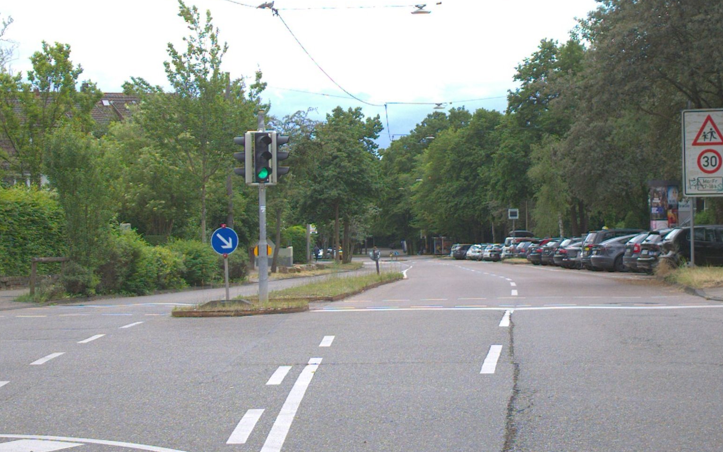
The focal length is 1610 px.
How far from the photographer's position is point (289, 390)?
491 inches

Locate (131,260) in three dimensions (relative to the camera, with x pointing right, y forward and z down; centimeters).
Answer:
(-524, 3658, 79)

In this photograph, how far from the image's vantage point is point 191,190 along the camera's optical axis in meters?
49.3

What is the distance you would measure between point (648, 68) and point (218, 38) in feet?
54.3

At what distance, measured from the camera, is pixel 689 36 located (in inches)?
1442

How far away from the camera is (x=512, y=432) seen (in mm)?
10056

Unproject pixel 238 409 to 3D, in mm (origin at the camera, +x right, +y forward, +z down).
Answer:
(-862, 11335, 1285)

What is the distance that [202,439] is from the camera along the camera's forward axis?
10.1m

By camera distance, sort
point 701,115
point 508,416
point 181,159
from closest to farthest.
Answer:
point 508,416 < point 701,115 < point 181,159

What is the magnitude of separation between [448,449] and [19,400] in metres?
4.17

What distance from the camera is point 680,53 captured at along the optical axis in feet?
120

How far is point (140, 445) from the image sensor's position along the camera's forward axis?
974 centimetres

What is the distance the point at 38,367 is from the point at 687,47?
2431 cm

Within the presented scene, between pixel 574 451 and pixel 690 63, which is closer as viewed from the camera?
pixel 574 451

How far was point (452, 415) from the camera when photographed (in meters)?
10.8

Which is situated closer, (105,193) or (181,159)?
(105,193)

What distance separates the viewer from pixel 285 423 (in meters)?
10.6

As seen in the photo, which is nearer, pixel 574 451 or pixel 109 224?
pixel 574 451

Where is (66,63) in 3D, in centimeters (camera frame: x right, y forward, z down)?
(-1200, 6532, -657)

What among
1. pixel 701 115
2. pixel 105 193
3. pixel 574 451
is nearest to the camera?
pixel 574 451

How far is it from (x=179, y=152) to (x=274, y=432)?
50.0 meters

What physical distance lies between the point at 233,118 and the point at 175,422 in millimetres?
37466

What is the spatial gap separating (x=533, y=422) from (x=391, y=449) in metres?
1.45
